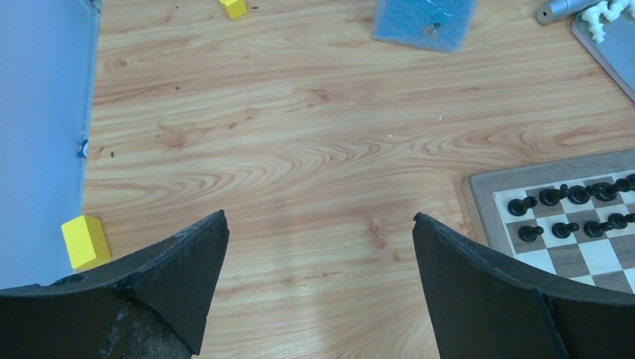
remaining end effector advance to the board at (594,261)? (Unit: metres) ~0.053 metres
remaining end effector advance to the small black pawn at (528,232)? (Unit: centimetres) ~7.7 centimetres
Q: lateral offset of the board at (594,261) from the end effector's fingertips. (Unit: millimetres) 257 millimetres to the right
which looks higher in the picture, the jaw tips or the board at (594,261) the jaw tips
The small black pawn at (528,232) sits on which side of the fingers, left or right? right
